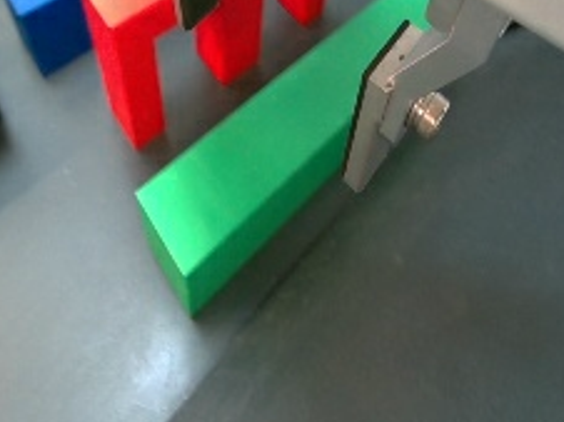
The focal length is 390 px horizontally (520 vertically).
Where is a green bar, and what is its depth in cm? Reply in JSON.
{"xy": [210, 211], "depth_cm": 16.8}
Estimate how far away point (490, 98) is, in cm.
21.8
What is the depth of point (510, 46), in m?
0.255
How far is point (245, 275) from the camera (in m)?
0.194
